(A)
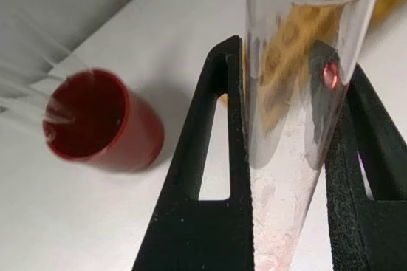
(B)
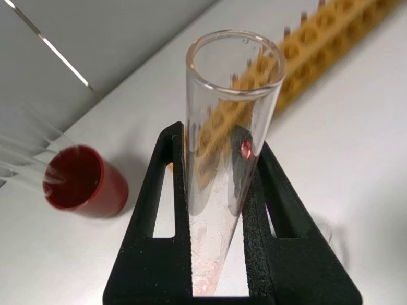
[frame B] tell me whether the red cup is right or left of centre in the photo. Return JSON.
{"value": "left"}

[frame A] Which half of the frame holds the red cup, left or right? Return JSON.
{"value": "left"}

